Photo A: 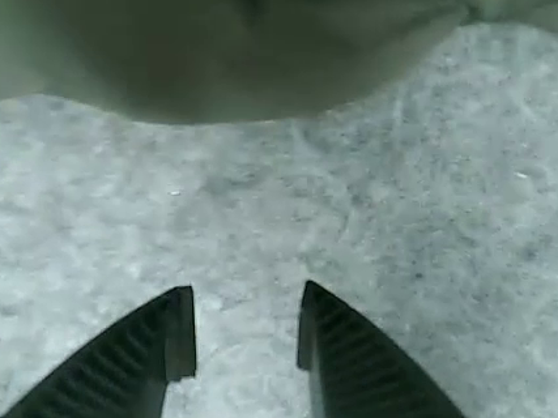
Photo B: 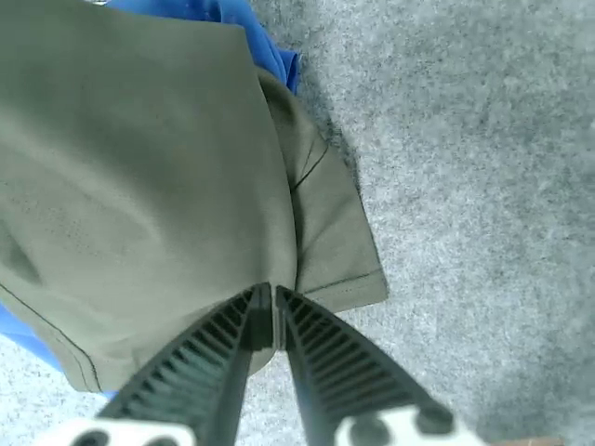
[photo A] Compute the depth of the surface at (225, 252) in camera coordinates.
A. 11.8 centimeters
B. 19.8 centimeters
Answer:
B. 19.8 centimeters
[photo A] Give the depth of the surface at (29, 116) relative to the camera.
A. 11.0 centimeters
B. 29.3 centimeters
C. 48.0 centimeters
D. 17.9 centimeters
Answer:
D. 17.9 centimeters
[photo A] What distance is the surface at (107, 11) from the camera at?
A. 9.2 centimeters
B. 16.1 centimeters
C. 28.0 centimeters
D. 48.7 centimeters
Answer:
B. 16.1 centimeters
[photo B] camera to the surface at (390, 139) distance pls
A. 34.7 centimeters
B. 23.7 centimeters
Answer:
B. 23.7 centimeters
